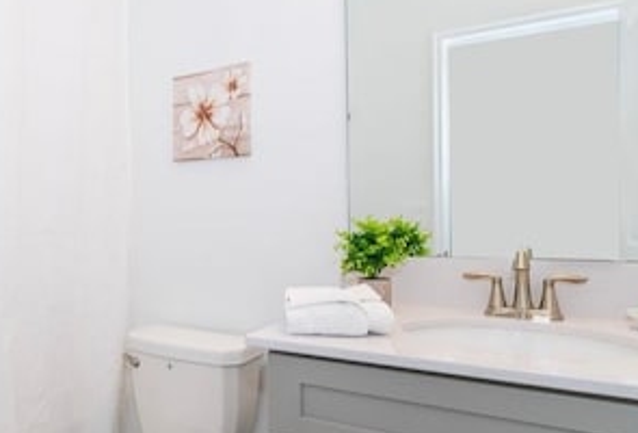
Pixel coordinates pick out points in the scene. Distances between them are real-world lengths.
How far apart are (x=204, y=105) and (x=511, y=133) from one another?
854mm

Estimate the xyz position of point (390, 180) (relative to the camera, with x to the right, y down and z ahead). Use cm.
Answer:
(17, -9, 152)

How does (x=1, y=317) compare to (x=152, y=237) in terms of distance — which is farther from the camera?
(x=152, y=237)

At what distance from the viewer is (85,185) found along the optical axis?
1642mm

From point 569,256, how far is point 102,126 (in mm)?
1347

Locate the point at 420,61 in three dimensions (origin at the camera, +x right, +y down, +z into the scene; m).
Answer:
(0.24, -0.39, 1.52)

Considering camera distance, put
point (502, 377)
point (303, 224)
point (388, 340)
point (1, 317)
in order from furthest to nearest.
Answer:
point (303, 224) → point (1, 317) → point (388, 340) → point (502, 377)

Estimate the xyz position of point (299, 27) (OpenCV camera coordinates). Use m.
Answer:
(-0.07, -0.53, 1.62)

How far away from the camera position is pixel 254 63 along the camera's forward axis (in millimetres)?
1661

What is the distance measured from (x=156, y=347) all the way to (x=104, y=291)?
0.30 meters

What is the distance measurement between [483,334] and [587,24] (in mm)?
726

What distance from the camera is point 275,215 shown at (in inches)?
64.1

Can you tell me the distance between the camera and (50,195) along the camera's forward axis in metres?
1.51

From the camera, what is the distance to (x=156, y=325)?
1733mm

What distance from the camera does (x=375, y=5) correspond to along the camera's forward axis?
1548mm

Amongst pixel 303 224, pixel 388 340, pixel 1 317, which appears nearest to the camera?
pixel 388 340

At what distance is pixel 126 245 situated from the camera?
1802 millimetres

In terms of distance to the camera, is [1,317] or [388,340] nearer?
[388,340]

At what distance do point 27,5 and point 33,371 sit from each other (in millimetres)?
1024

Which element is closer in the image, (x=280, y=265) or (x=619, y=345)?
(x=619, y=345)

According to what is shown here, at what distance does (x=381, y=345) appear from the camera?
1058mm

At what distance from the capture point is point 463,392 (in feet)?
3.10

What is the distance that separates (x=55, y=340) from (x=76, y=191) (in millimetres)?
449
